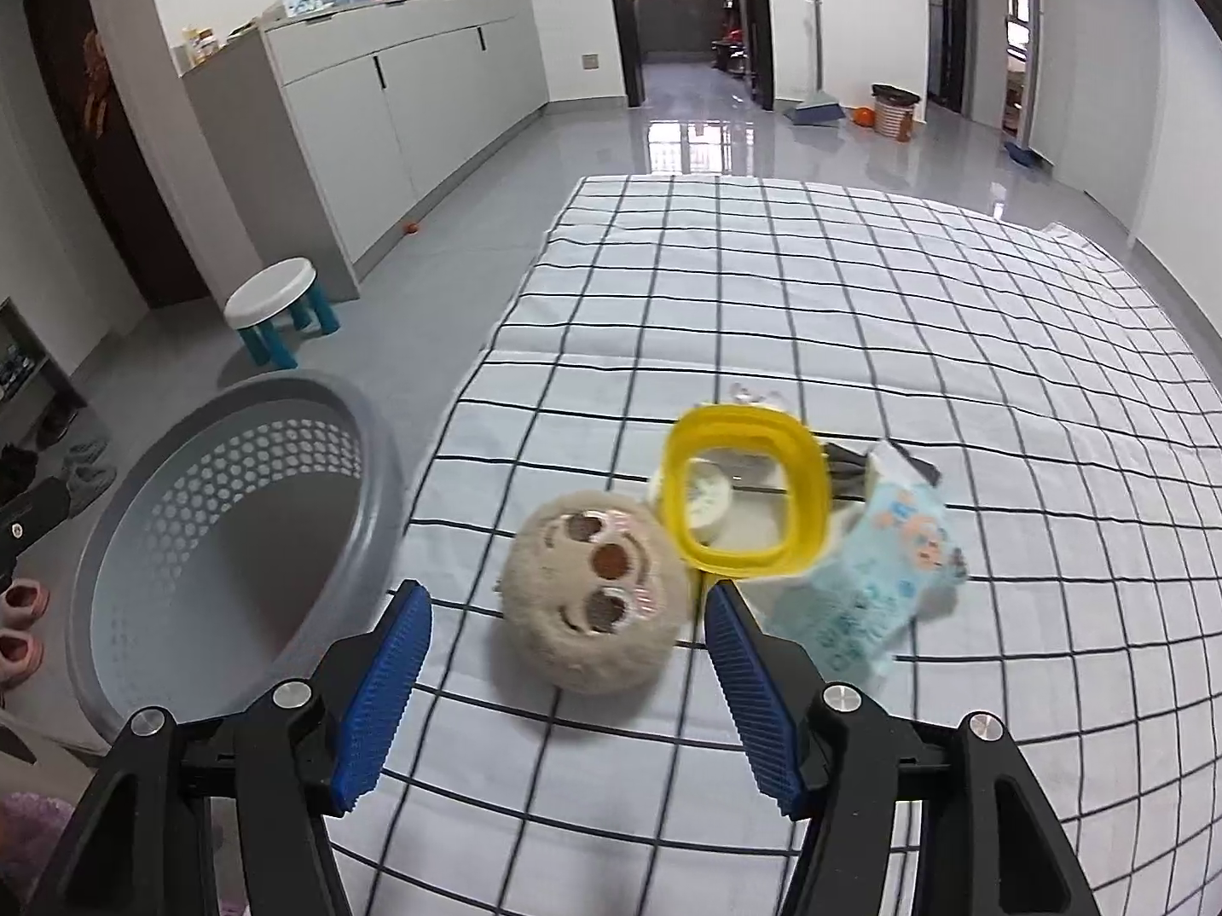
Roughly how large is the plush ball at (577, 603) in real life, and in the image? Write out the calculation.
True span ≈ 6.4 cm
Opposite edges: (513, 639), (674, 549)
Apparent span = √((674 - 513)² + (639 - 549)²) = 184 px
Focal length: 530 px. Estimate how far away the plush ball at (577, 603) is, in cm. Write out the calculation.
Distance from the camera = focal length × true span / apparent span = 530 × 6.4 / 184 = 18.4 cm
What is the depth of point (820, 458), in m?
0.202
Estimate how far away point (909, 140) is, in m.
1.890
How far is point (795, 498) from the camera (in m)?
0.212
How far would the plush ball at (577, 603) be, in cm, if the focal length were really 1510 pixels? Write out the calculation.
Distance from the camera = focal length × true span / apparent span = 1510 × 6.4 / 184 = 52.5 cm
